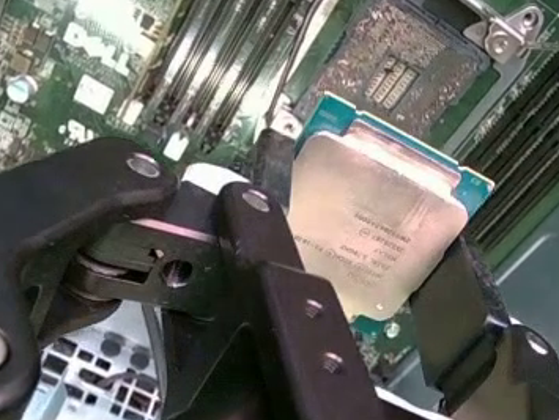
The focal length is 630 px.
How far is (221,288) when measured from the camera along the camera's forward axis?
0.108m

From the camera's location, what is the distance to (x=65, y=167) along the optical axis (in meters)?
0.096

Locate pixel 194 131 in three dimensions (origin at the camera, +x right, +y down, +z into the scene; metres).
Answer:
(-0.033, -0.030, 0.250)

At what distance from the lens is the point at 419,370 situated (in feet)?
0.968

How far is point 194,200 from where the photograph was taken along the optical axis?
0.115m

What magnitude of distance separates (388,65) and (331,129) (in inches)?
4.22

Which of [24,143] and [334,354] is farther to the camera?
[24,143]

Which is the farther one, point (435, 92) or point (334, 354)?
point (435, 92)

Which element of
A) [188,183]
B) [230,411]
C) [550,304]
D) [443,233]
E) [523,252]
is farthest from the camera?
[523,252]

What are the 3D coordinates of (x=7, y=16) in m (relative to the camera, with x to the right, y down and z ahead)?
(-0.101, -0.072, 0.243)

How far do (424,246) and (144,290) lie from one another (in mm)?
71

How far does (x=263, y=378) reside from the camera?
78 millimetres

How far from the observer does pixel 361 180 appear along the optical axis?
140 mm

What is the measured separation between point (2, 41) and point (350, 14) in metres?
0.132

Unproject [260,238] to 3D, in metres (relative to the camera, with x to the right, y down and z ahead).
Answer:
(-0.003, 0.005, 0.101)

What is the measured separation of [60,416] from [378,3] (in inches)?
7.56

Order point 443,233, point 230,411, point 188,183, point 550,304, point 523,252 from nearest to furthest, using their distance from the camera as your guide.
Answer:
1. point 230,411
2. point 188,183
3. point 443,233
4. point 550,304
5. point 523,252

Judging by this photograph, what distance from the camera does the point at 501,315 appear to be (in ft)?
0.411

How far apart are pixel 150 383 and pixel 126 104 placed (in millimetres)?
159

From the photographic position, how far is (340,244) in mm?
148

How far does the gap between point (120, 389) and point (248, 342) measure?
26.5 cm

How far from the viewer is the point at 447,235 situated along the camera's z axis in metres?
0.146

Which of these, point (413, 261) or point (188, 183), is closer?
point (188, 183)
